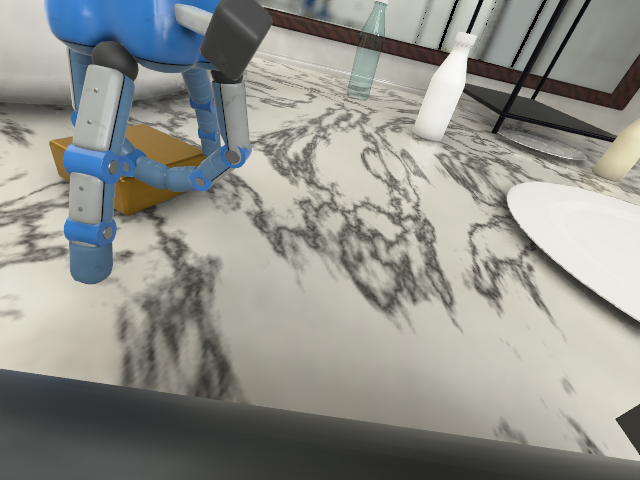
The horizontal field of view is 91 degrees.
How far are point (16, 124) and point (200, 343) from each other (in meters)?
0.395

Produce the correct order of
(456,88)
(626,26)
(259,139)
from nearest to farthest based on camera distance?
1. (259,139)
2. (456,88)
3. (626,26)

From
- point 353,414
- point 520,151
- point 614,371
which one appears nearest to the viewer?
point 353,414

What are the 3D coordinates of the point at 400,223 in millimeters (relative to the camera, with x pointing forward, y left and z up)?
(371, -95, 20)

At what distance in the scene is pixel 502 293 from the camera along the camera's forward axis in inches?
11.90

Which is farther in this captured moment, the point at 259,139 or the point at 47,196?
the point at 259,139

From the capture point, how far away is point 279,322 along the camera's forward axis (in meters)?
0.223

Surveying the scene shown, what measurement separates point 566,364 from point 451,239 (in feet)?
0.524

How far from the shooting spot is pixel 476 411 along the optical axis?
198mm

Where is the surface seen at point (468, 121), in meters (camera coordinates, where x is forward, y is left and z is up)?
(0.960, -0.455, 0.363)

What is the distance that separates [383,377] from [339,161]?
1.164 ft

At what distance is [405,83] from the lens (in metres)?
1.371

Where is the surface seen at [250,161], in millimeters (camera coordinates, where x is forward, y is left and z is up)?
(424, 94, 106)

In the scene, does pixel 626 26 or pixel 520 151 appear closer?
pixel 520 151

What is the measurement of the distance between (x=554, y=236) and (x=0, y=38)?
679 millimetres

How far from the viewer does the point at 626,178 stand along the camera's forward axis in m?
0.781

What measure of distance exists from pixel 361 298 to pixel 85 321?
7.50 inches

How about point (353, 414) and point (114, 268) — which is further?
point (114, 268)

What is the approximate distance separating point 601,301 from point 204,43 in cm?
41.8

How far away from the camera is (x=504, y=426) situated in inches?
7.65

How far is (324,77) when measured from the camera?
3.515 feet

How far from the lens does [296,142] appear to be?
0.517 meters

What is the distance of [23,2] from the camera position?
0.328 meters
